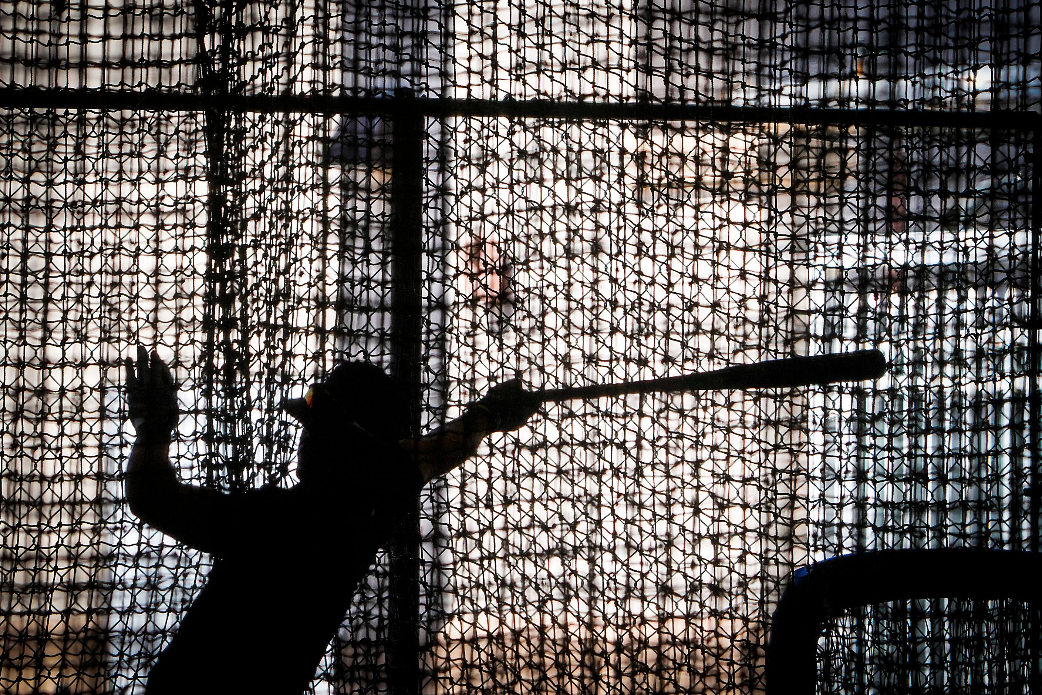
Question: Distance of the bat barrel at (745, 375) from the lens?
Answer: Its depth is about 1.61 metres.

